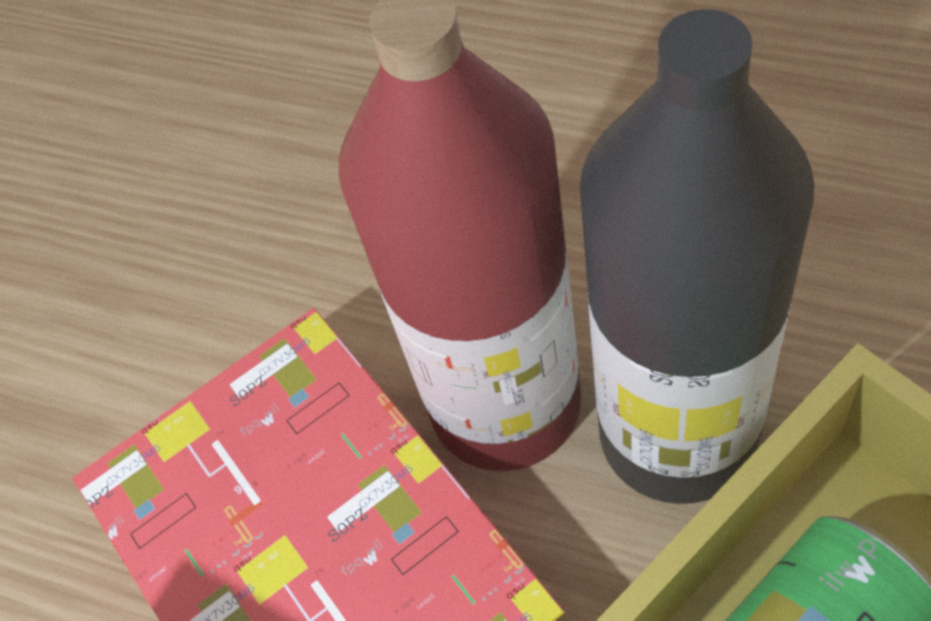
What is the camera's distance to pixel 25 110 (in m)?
0.829

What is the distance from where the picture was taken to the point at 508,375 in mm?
547

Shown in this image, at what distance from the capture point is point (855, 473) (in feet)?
2.027

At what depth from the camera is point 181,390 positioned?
2.296ft

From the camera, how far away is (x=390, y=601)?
0.559m

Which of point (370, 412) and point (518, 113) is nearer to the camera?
point (518, 113)

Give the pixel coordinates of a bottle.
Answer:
(465, 239)

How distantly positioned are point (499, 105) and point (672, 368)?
0.443 ft

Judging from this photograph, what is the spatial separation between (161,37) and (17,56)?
0.109 metres

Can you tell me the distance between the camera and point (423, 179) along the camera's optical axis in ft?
1.417

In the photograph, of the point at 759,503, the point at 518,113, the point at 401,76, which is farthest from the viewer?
the point at 759,503

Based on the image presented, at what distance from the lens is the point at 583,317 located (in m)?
0.688

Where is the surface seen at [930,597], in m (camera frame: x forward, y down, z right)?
(0.519, 0.127, 0.207)

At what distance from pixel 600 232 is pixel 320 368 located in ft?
0.776

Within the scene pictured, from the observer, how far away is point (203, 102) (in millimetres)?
810

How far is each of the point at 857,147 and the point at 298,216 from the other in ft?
1.160

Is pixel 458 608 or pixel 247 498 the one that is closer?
pixel 458 608

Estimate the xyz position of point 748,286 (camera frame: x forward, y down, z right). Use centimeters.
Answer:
(43.2, -0.9, 10.5)
